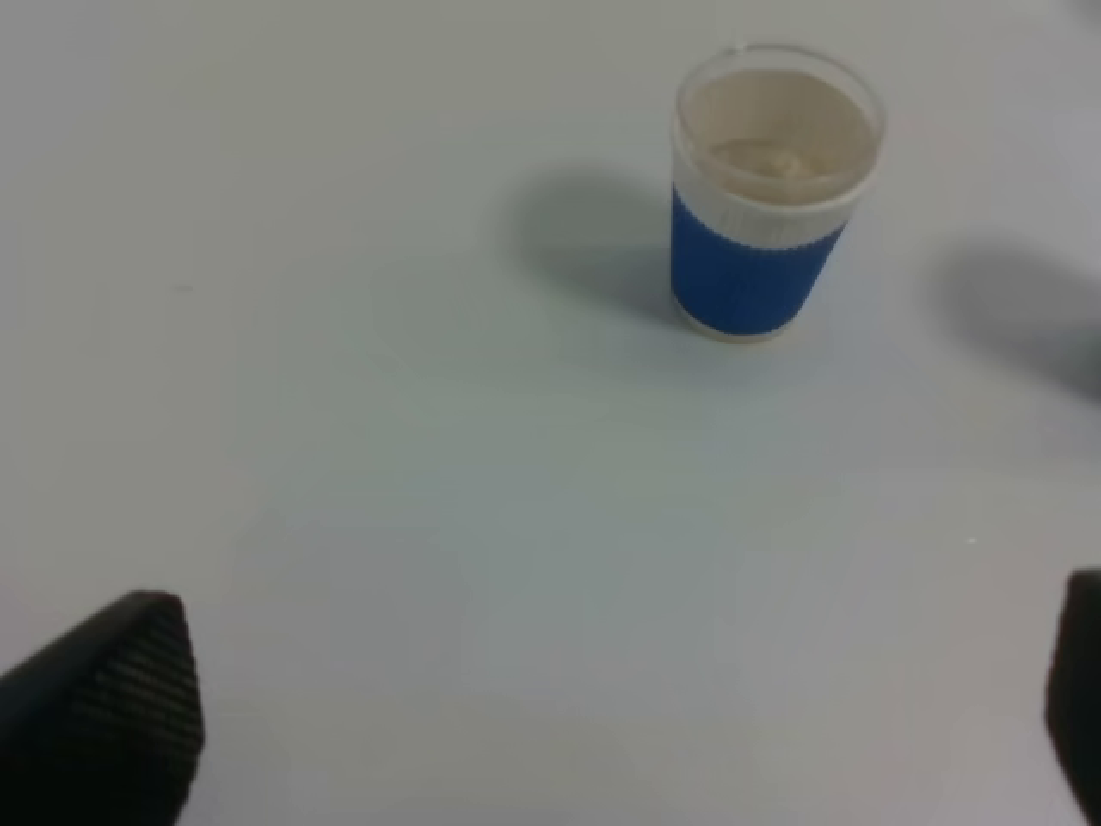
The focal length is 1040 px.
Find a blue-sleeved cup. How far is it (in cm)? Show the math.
Location: (778, 124)
Edge pixels: (775, 333), (780, 46)
Apparent size = √((780 − 775)² + (333 − 46)²) = 287 px
True size ≈ 10.8 cm
Distance = focal length × true size / apparent size = 1040 × 10.8 / 287 = 39.1 cm
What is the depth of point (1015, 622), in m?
0.356
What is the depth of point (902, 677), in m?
0.344
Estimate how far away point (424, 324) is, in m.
0.417
